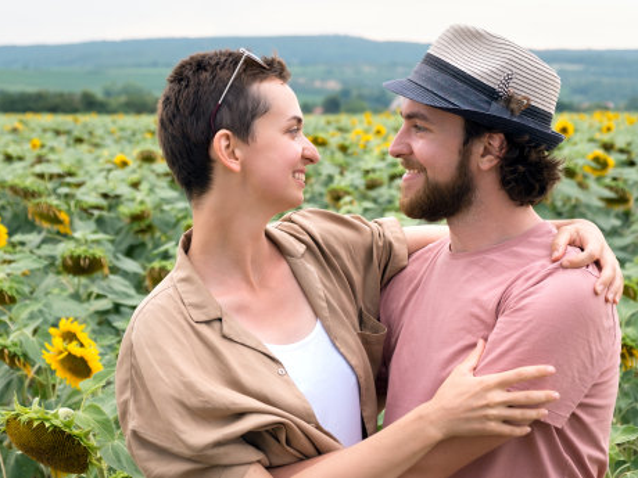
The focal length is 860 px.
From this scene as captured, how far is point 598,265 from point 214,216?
83cm

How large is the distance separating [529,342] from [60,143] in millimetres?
8474

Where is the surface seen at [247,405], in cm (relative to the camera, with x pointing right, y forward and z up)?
(-13, 162, -31)

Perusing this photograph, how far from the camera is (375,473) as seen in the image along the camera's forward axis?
5.28 ft

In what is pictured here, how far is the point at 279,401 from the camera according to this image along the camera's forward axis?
1696mm

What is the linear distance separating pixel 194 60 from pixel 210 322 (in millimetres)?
586

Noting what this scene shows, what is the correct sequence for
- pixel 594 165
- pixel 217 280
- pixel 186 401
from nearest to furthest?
pixel 186 401 < pixel 217 280 < pixel 594 165

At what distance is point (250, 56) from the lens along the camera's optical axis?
1888 mm

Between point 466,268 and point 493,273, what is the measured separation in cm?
8

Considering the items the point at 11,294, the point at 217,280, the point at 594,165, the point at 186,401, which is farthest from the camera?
the point at 594,165

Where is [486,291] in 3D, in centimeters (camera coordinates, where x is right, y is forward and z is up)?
(35, 185, -11)

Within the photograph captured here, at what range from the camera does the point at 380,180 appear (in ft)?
16.7

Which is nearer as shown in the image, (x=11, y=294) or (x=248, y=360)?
(x=248, y=360)

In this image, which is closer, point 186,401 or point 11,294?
point 186,401

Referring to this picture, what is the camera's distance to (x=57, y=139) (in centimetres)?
1031

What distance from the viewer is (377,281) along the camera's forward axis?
7.09ft

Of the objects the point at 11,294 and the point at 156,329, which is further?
the point at 11,294

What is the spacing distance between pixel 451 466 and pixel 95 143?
31.7 feet

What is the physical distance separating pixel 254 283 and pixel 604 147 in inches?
223

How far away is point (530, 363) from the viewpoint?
5.41ft

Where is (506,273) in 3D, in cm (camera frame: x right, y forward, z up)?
(40, 185, -7)

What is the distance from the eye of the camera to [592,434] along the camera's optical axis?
179 centimetres

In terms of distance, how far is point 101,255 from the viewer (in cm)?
295
